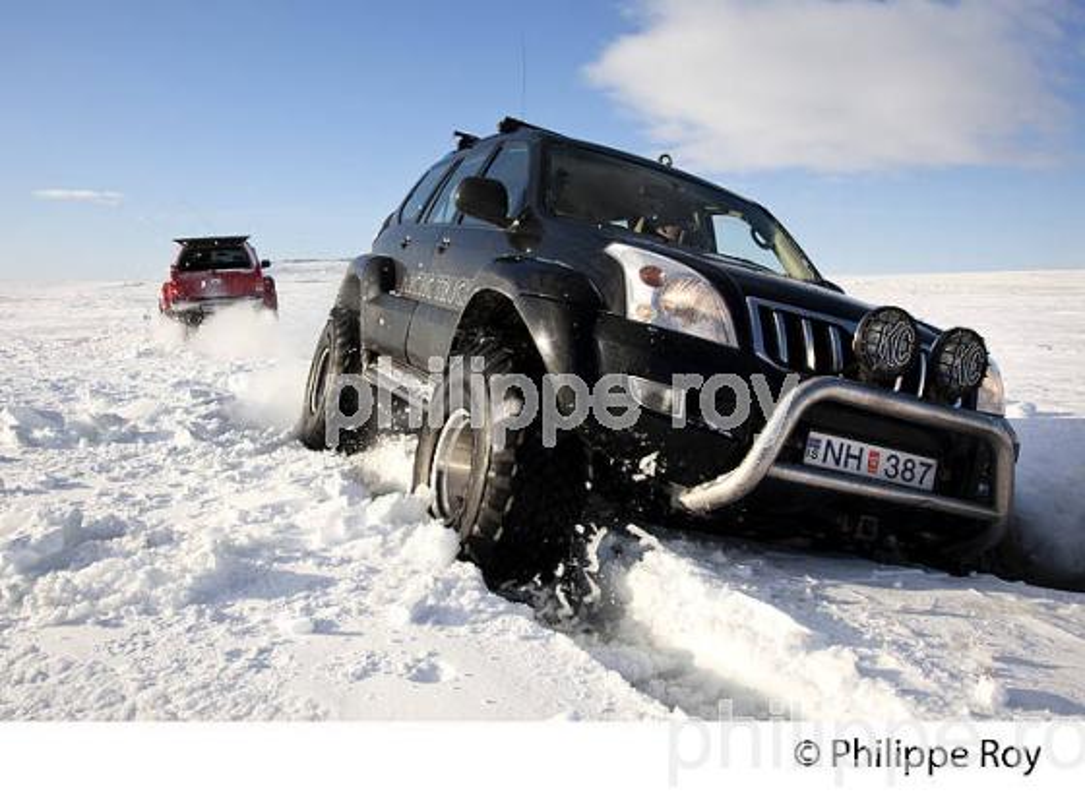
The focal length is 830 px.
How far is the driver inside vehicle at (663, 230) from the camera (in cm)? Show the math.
Edge pixels: (634, 222), (687, 234)
Actual size ≈ 25.4 cm
Size in the image = √((687 − 634)² + (234 − 222)²) = 54 px
Distance from the camera = focal length × actual size ÷ size in the image = 830 × 25.4 ÷ 54 = 390.4 cm
